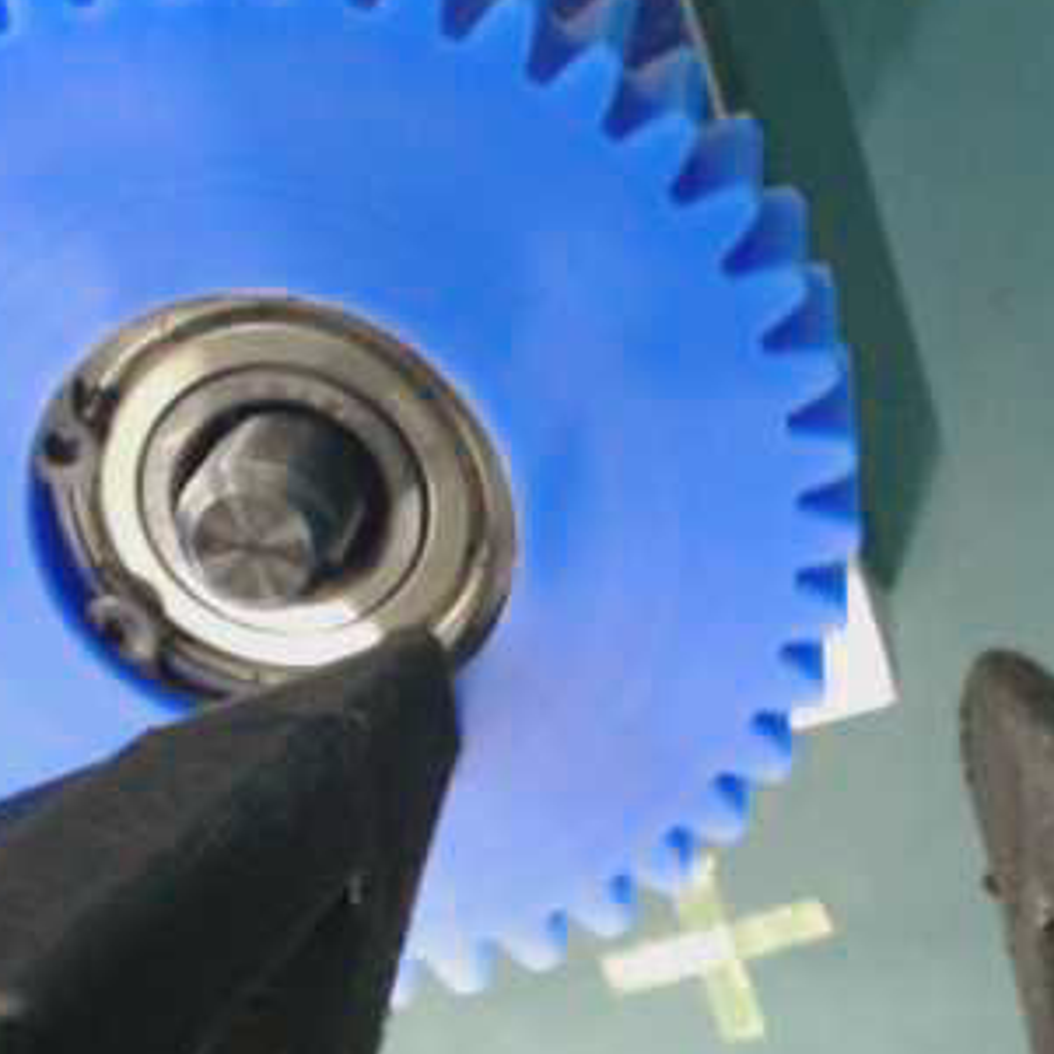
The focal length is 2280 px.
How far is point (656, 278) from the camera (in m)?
0.159
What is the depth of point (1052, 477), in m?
0.235
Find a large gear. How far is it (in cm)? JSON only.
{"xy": [285, 453], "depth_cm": 16.1}
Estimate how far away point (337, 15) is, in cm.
15.2
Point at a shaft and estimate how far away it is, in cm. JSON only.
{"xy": [274, 534], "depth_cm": 16.1}
